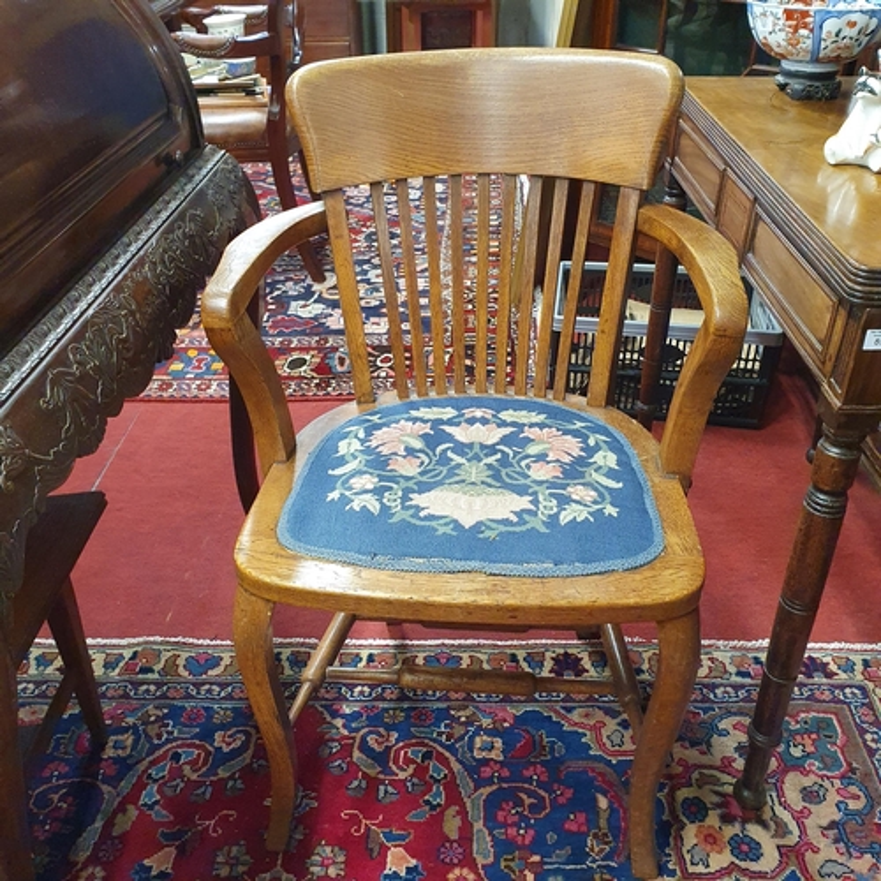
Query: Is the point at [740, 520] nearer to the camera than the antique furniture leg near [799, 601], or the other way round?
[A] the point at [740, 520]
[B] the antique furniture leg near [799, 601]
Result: [B]
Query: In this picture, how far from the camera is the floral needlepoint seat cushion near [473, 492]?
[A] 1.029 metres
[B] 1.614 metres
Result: [B]
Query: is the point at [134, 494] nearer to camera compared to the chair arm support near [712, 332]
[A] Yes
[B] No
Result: [B]
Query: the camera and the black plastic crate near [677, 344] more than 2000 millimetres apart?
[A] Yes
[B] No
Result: [A]
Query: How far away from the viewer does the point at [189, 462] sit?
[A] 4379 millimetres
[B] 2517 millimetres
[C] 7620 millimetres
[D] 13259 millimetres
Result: [B]
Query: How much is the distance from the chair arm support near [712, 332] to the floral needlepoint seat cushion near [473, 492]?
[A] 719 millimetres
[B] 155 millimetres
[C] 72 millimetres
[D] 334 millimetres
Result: [D]
